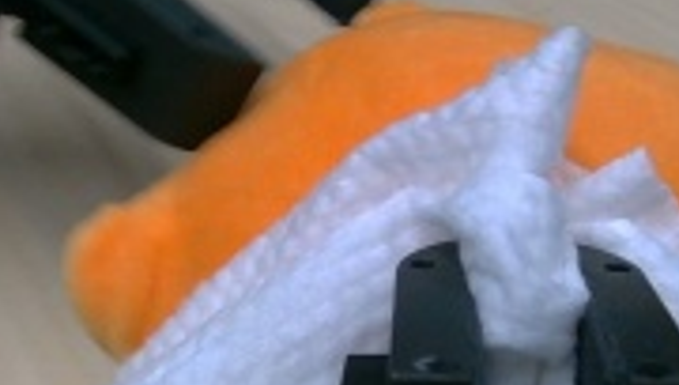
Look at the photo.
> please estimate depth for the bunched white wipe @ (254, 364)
3.9 inches
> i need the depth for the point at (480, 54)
5.2 inches
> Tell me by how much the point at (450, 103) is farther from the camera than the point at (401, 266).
1.1 inches
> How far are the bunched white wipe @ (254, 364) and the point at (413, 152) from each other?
1.5 inches
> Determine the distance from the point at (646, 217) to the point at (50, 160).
8.1 inches
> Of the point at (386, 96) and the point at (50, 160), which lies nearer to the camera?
the point at (386, 96)
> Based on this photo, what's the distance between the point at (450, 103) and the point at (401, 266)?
1.4 inches
